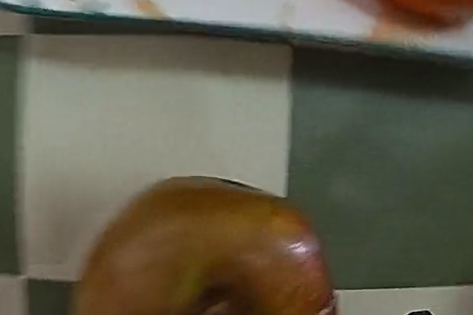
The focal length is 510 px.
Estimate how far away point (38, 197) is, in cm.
15.1
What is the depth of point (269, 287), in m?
0.10
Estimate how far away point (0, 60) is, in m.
0.15
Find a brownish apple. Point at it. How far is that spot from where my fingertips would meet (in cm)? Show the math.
Where the fingertips would meet: at (178, 297), depth ≈ 13.1 cm
Brownish apple: at (206, 304), depth ≈ 10.0 cm
Forward = object depth − fingertip depth = 10.0 − 13.1 = -3.1 cm
Right of the fingertips ≈ 0.6 cm
Down from the fingertips ≈ -0.7 cm
Distance = √(forward² + right² + down²) = √((-3.1)² + 0.6² + (-0.7)²) = 3.2 cm
